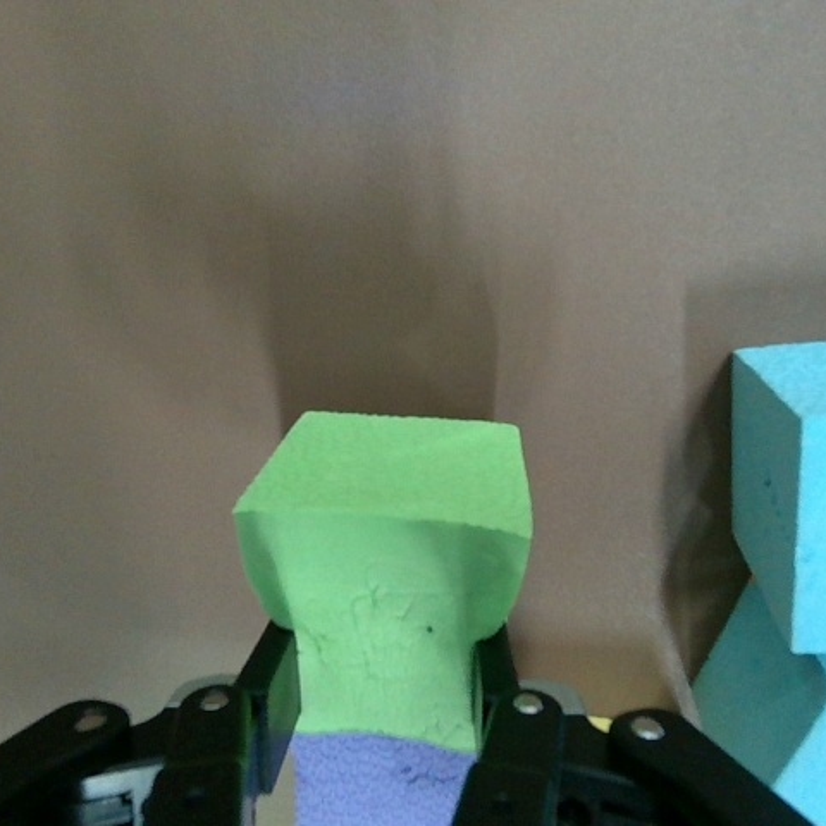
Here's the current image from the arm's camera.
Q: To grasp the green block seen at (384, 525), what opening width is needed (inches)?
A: 2.2 inches
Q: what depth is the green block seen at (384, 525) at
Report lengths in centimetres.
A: 13.3 centimetres
